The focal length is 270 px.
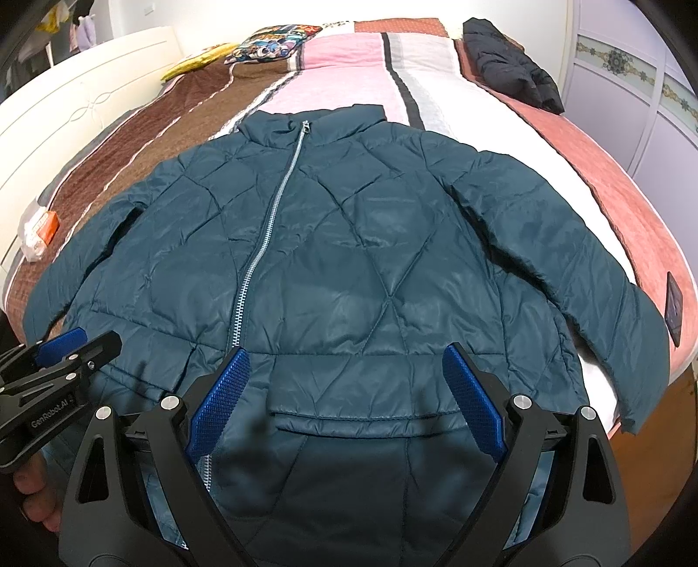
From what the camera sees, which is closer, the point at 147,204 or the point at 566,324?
the point at 566,324

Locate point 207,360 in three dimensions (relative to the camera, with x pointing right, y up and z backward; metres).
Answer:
(-0.100, -0.059, -0.168)

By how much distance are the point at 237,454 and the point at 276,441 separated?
0.03m

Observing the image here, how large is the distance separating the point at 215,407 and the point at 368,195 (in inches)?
8.47

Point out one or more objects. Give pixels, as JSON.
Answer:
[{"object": "black garment", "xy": [510, 66]}]

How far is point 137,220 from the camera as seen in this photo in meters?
0.26

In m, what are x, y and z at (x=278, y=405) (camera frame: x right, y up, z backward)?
(-0.041, -0.075, -0.142)

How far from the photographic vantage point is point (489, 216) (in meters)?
0.21

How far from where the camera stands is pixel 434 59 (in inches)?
31.14

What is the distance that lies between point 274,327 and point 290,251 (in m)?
0.07

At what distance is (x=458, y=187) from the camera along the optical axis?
0.23 metres

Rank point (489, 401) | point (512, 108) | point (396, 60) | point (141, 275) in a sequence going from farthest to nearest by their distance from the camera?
1. point (396, 60)
2. point (512, 108)
3. point (141, 275)
4. point (489, 401)

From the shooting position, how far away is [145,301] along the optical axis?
0.20 metres

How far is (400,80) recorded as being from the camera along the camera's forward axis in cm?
62.9

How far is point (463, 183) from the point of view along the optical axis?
0.752 feet

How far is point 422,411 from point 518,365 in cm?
7.9

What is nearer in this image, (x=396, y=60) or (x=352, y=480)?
(x=352, y=480)

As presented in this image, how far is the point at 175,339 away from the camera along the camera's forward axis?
0.18m
